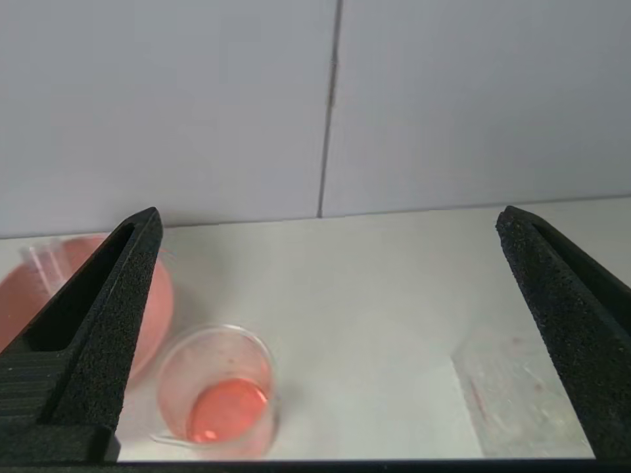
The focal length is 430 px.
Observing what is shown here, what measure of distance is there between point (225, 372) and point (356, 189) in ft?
0.757

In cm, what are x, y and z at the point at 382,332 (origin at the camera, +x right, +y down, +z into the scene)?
(6.4, 9.3, 41.4)

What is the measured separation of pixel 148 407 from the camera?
0.363 meters

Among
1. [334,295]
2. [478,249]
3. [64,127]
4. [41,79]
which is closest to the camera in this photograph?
[41,79]

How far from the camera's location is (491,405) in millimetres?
362

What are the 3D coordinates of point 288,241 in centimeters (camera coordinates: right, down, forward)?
(-3.0, 0.5, 47.2)

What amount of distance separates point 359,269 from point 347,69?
0.676 ft

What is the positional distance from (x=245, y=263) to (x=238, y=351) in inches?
5.38

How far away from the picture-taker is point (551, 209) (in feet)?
1.694

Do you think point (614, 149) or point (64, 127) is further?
point (614, 149)

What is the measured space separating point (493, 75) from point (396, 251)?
198 millimetres

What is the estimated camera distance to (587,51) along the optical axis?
14.19 inches

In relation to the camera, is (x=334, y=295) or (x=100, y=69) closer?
(x=100, y=69)

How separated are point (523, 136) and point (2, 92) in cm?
46.7

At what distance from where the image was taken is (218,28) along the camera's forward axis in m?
0.303

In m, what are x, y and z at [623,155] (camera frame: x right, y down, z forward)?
(0.337, -0.089, 0.473)

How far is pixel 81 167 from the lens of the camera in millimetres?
388

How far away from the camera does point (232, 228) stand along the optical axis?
477mm

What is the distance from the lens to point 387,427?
1.191 ft

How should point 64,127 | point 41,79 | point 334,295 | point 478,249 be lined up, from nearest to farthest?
point 41,79, point 64,127, point 334,295, point 478,249

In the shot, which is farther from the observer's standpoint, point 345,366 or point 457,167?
point 457,167

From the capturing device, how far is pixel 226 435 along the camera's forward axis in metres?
0.349

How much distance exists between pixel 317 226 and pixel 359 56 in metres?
0.203
